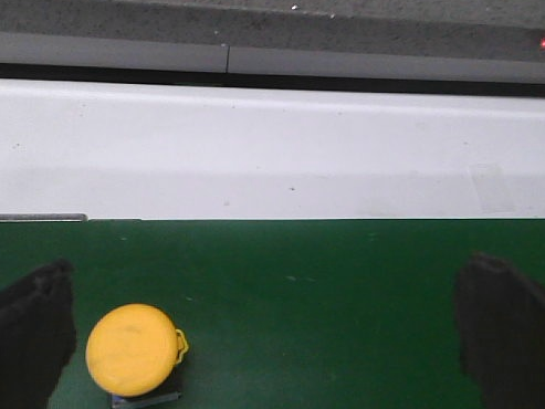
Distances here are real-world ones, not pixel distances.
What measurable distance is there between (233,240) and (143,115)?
0.173 m

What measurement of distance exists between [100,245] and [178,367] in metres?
0.085

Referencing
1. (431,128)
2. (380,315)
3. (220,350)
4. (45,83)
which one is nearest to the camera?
(220,350)

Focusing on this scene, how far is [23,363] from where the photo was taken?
0.272ft

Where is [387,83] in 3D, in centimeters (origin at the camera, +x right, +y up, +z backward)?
(10.7, 11.3, -50.1)

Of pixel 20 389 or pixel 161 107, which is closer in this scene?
pixel 20 389

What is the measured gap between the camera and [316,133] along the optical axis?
0.467 metres

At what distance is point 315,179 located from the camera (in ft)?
1.456

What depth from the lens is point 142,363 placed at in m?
0.258

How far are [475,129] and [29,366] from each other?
0.470 meters

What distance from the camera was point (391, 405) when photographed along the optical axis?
0.306 m

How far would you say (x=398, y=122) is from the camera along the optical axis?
483mm

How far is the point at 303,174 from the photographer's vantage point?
44.5 centimetres

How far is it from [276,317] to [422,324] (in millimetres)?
87

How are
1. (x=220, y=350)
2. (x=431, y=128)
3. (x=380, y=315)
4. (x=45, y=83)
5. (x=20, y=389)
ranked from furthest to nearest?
(x=431, y=128), (x=45, y=83), (x=380, y=315), (x=220, y=350), (x=20, y=389)

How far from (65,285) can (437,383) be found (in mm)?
267

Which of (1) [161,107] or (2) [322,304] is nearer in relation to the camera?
(2) [322,304]

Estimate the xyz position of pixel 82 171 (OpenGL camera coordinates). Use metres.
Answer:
(-0.148, 0.025, -0.420)

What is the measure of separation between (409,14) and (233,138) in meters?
0.170

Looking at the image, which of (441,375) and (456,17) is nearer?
(441,375)

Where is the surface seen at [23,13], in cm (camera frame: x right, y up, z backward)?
(-18.2, 14.0, -39.1)

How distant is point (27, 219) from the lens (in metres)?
0.326

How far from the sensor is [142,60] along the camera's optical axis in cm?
45.0
